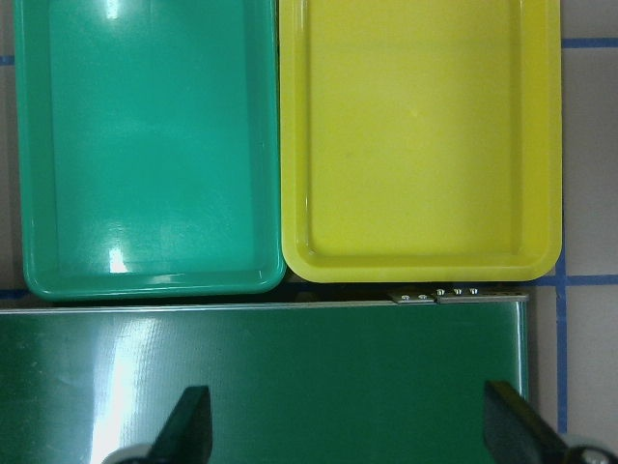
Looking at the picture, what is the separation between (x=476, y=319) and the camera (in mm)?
384

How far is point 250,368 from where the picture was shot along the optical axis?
386 millimetres

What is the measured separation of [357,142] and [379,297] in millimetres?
155

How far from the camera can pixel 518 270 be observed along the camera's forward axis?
0.422 meters

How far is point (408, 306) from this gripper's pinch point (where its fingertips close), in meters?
0.235

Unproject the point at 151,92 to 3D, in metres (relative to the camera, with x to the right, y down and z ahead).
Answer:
(-0.161, -0.140, 0.451)

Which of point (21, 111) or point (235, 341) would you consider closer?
point (235, 341)

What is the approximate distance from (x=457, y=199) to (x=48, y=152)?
411 millimetres

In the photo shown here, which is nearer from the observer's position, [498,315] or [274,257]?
[498,315]

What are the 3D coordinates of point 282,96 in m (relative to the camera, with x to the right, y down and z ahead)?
(-0.027, -0.128, 0.423)

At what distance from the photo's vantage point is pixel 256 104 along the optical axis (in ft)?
1.473

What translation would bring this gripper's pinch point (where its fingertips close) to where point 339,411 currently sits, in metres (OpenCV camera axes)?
(0.013, 0.096, 0.225)

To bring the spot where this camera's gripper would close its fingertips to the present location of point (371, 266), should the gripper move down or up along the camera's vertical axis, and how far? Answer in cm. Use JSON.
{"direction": "up", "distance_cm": 2.5}

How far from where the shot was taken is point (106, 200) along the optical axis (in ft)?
1.485

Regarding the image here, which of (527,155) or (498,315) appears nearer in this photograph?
(498,315)

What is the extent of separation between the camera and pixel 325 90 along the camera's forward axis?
0.449m

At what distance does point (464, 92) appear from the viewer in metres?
0.448

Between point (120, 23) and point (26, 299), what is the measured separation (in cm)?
29.5

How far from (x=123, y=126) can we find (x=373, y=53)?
261 millimetres

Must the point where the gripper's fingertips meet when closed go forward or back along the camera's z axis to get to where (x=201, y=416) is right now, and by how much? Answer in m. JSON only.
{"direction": "back", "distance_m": 0.026}

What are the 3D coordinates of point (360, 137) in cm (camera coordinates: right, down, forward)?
(5.0, -9.4, 45.0)

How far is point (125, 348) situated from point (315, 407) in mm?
172

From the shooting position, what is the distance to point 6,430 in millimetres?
388

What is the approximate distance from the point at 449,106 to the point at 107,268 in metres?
0.379

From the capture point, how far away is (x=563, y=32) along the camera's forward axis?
1.466ft
